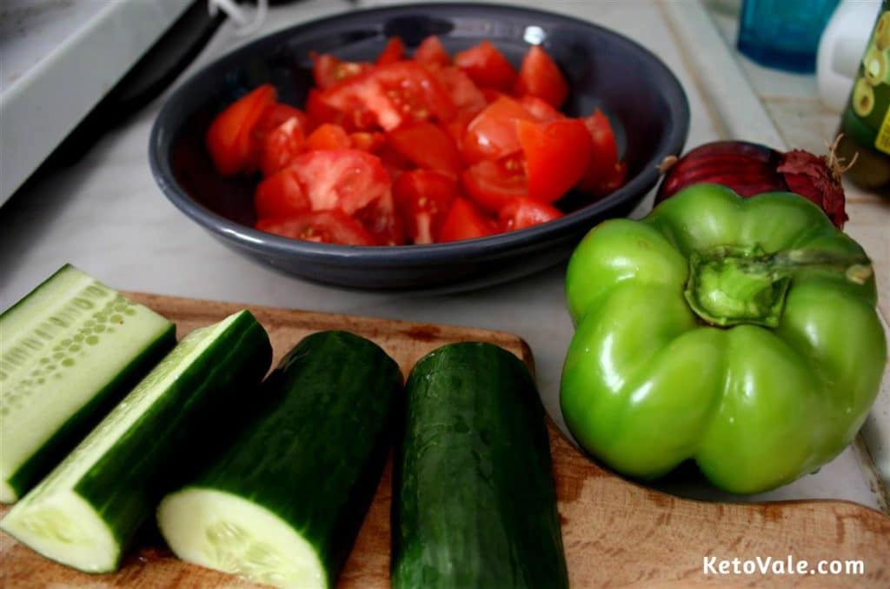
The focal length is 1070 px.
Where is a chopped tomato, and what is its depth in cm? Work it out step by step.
Position in the image: (390, 97)
Edges: (322, 99), (447, 94)
Span in pixels = sqrt((447 - 322)**2 + (99 - 94)**2) = 125 px
Actual span ~ 5.2 cm
Distance from the camera = focal length * actual span / span in pixels = 1070 * 5.2 / 125 = 44.5 cm
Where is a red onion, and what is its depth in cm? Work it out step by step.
Position in the image: (758, 173)
Edges: (662, 162), (840, 184)
Span in pixels = sqrt((840 - 662)**2 + (184 - 162)**2) = 179 px
Actual span ~ 6.1 cm
Distance from the camera = focal length * actual span / span in pixels = 1070 * 6.1 / 179 = 36.5 cm
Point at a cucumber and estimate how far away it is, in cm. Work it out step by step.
Position in the image: (474, 478)
Edges: (465, 344), (482, 586)
Span in pixels = sqrt((482 - 465)**2 + (586 - 344)**2) = 243 px
Actual span ~ 6.7 cm
Distance from the camera = focal length * actual span / span in pixels = 1070 * 6.7 / 243 = 29.5 cm
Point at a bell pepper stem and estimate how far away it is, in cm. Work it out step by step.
Position in the image: (756, 282)
Edges: (685, 294), (868, 260)
Span in pixels = sqrt((868 - 685)**2 + (294 - 260)**2) = 186 px
Actual span ~ 5.3 cm
Distance from the camera = focal length * actual span / span in pixels = 1070 * 5.3 / 186 = 30.5 cm
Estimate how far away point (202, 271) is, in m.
0.42
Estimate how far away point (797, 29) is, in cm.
55.4
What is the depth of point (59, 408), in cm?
30.8
